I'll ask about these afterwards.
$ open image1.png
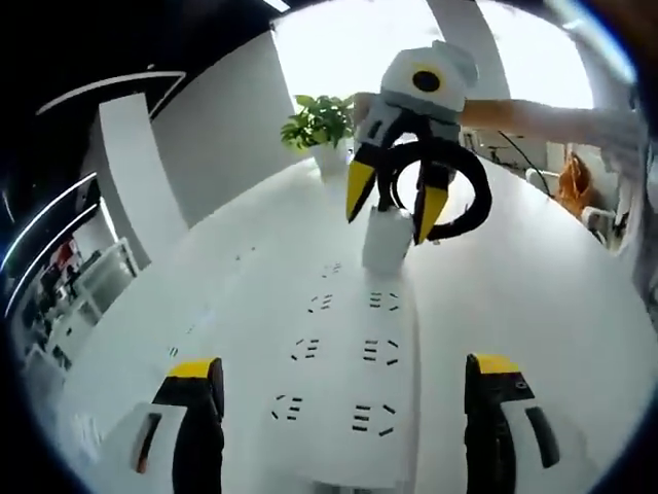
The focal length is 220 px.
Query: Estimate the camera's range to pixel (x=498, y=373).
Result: roughly 2.5 inches
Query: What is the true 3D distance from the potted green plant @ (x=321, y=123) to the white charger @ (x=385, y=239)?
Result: roughly 29.5 inches
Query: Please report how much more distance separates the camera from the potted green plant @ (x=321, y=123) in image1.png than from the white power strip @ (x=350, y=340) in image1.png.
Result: roughly 22.8 inches
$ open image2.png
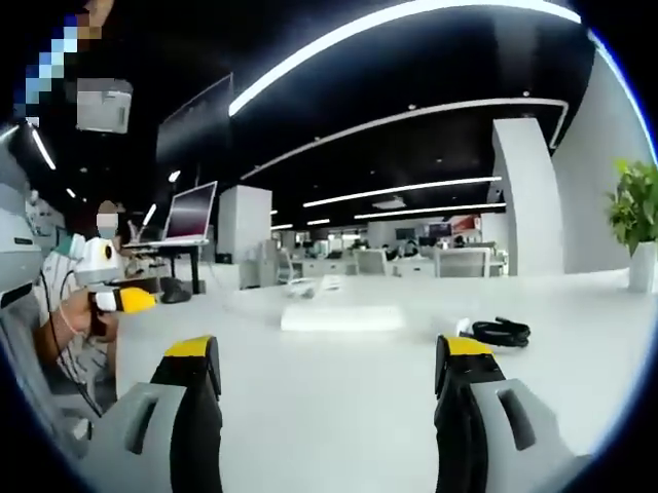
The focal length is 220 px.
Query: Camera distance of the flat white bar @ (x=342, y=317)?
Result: roughly 14.4 inches
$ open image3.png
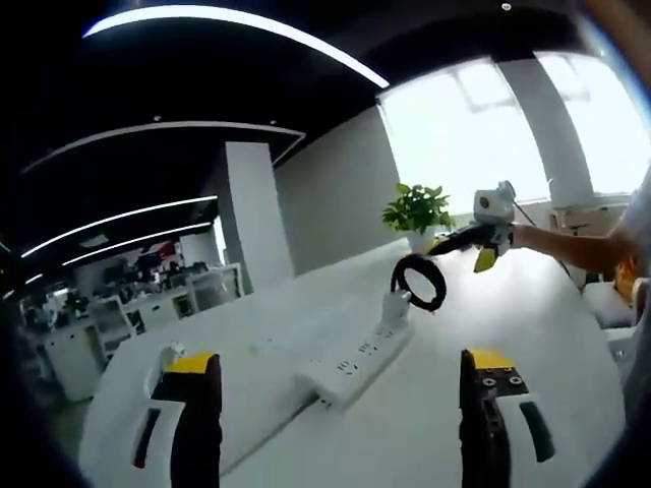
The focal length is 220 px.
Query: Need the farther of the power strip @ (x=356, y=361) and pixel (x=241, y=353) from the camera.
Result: pixel (x=241, y=353)
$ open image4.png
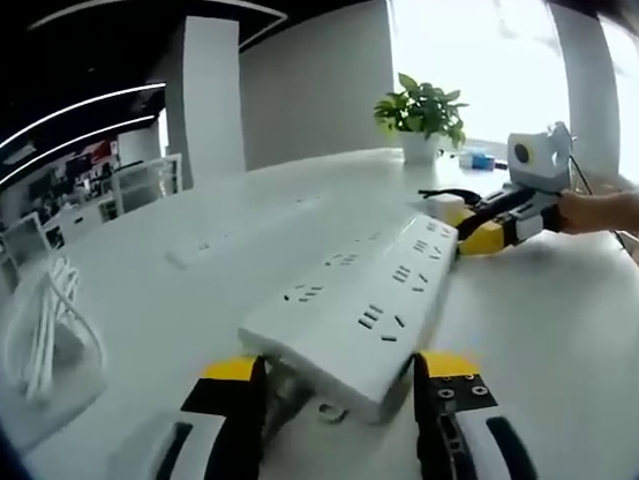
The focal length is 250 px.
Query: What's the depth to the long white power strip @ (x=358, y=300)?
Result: roughly 5.1 inches
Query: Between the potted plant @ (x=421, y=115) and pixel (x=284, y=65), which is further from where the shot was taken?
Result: pixel (x=284, y=65)
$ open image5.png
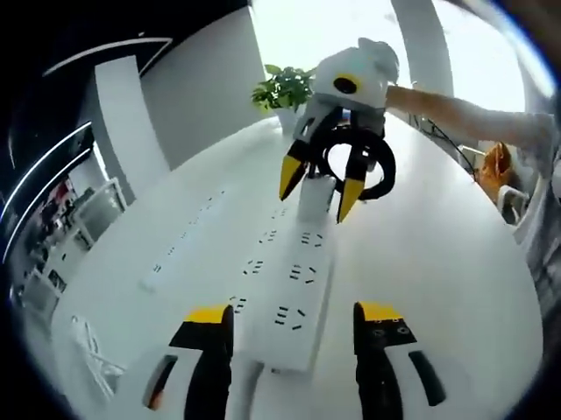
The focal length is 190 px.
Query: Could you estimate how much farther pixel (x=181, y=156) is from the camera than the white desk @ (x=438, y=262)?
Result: roughly 114.0 inches
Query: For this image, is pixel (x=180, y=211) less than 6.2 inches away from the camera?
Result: no
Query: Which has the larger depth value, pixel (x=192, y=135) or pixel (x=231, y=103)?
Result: pixel (x=192, y=135)
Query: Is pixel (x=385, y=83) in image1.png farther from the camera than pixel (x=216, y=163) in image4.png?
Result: no
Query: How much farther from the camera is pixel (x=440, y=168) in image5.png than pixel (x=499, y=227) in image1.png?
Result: 3.1 inches
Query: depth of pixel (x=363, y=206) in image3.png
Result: roughly 117.1 inches
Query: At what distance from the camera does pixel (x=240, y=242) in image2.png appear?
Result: roughly 183.9 inches
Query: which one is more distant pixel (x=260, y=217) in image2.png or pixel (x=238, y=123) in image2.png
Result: pixel (x=260, y=217) in image2.png
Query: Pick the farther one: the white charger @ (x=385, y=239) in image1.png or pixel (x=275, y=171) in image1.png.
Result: pixel (x=275, y=171) in image1.png
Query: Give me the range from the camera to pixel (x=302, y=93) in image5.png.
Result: roughly 27.6 inches
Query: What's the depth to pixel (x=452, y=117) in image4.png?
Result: roughly 30.5 inches
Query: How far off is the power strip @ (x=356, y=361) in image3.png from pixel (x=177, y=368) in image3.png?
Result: roughly 8.8 inches
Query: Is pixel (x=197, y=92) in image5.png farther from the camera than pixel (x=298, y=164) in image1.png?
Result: yes
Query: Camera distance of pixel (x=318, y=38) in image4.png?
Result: roughly 90.1 inches
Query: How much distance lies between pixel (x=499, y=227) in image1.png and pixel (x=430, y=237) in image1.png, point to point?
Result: roughly 6.2 inches
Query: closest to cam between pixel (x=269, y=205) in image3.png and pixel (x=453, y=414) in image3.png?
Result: pixel (x=453, y=414) in image3.png
